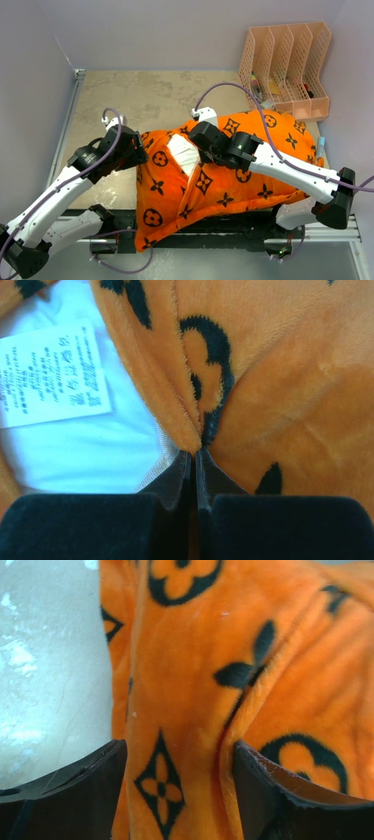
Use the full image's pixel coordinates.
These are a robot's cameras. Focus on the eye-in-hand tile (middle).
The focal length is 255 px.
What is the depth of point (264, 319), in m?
0.118
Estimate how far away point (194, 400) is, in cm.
13.0
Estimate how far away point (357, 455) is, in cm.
11.7
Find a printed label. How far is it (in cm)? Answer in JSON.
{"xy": [46, 376], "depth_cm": 14.3}
